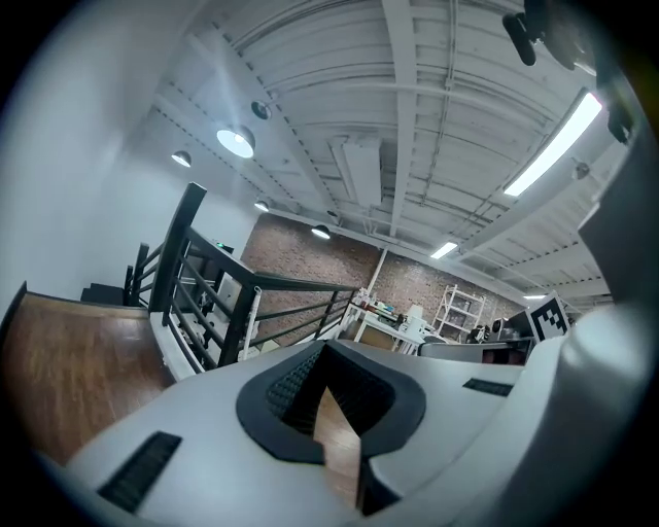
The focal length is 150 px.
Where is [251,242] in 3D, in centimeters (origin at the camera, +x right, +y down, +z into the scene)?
(-357.1, -83.7, 693.4)

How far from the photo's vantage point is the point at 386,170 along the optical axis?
2400 mm

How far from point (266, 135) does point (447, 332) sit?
701.1 centimetres

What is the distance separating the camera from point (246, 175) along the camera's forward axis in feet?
16.555

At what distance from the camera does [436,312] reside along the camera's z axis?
4.062m

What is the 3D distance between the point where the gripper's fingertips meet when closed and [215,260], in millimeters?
870

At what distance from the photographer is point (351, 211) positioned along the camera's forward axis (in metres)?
4.698

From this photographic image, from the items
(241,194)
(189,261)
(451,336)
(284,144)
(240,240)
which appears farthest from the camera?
(240,240)

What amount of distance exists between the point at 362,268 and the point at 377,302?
2475 mm

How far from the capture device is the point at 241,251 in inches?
270.64

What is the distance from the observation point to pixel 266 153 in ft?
10.720

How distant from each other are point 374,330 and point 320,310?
2121mm

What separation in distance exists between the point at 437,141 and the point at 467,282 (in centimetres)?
457.4

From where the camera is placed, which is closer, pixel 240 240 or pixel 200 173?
pixel 200 173

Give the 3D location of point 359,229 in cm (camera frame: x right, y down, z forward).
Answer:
(118.0, -111.5, 543.7)

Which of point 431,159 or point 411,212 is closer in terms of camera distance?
point 431,159

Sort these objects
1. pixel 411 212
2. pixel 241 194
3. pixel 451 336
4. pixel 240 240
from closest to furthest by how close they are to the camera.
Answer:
pixel 411 212
pixel 451 336
pixel 241 194
pixel 240 240

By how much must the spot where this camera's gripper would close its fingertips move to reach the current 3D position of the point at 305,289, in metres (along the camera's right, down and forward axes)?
(-0.165, 0.163, 0.997)

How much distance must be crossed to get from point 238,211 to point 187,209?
5667 mm

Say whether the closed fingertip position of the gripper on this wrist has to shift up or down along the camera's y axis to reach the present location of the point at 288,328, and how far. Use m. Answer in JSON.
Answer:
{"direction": "down", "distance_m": 0.484}

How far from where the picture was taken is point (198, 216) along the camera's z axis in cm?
442.5

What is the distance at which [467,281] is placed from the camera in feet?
12.856

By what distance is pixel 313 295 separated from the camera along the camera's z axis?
543.1cm

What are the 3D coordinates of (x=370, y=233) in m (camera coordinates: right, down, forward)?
(1.354, -0.845, 4.729)

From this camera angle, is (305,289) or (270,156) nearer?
(305,289)

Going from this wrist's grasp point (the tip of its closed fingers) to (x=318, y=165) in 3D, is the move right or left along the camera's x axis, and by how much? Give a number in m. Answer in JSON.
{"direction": "left", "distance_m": 0.186}

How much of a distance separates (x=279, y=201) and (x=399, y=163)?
5848 mm
